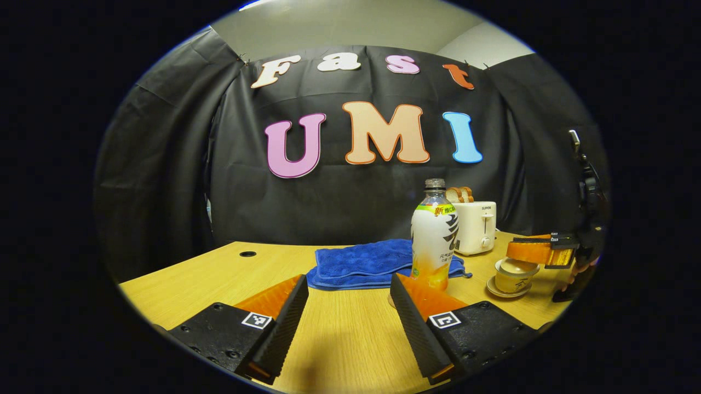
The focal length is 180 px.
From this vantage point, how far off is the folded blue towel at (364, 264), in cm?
35.9 cm
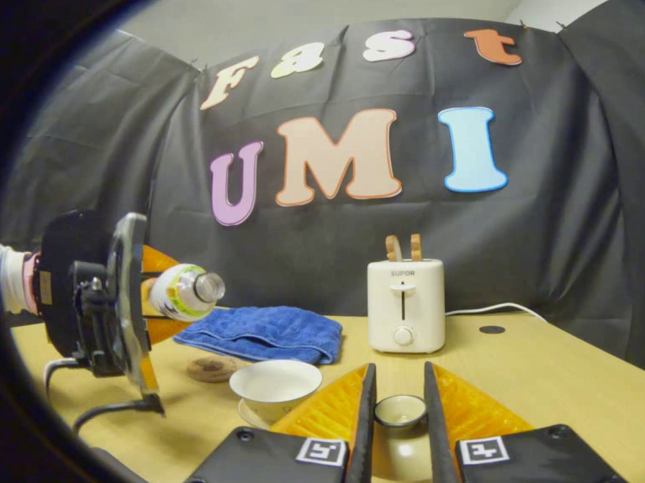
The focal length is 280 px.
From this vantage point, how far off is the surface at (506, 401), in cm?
20.5 cm
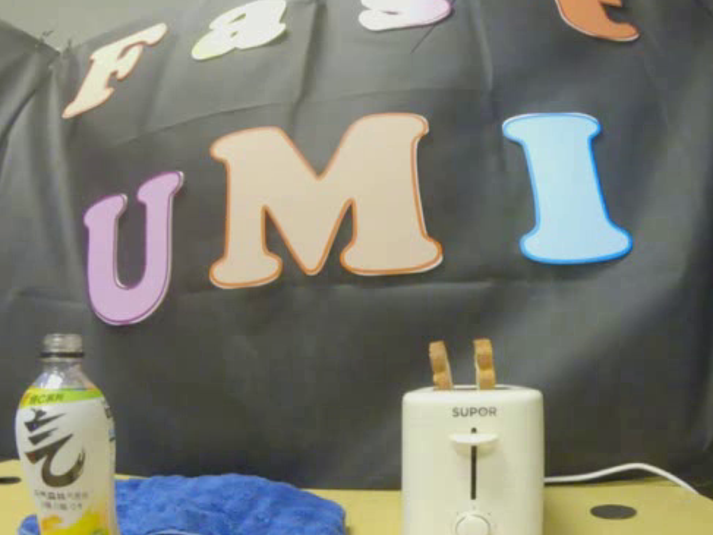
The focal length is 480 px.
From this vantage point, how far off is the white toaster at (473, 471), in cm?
36.3 cm
